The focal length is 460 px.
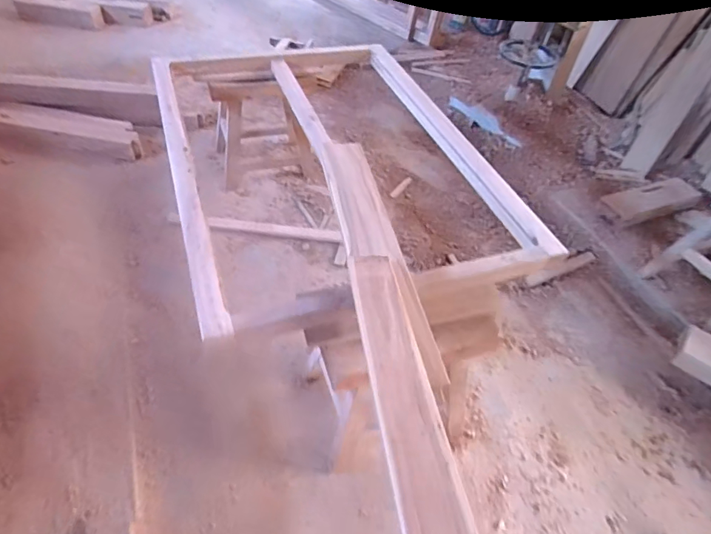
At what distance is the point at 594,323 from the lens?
1790 millimetres

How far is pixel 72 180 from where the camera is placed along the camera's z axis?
7.060 ft

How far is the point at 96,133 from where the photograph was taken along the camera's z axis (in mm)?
2342

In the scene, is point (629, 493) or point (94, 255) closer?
point (629, 493)

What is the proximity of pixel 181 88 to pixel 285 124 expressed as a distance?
56.3 cm

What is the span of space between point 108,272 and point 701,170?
270.6 cm

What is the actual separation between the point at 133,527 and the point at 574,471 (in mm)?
1284

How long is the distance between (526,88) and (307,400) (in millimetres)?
2061

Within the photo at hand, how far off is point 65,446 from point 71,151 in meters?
1.538

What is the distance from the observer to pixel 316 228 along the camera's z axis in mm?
2056

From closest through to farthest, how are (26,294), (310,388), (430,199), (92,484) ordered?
1. (92,484)
2. (310,388)
3. (26,294)
4. (430,199)

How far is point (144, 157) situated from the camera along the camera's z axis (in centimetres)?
229.8

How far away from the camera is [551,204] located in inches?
84.41

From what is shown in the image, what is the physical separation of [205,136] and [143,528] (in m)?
1.793

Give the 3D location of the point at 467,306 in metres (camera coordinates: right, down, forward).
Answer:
(0.282, 0.099, 1.160)

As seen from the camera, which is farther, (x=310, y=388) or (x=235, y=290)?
(x=235, y=290)

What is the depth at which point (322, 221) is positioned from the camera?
2.079 m

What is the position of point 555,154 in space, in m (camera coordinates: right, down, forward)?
(1.050, -0.591, 2.419)

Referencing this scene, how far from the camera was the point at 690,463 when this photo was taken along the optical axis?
1.408 metres

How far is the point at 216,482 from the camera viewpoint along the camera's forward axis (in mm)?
1328

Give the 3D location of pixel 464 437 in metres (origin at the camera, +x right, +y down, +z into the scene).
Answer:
(0.349, 0.545, 1.474)

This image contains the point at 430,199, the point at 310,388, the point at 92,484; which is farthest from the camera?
the point at 430,199

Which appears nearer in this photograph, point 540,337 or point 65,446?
point 65,446
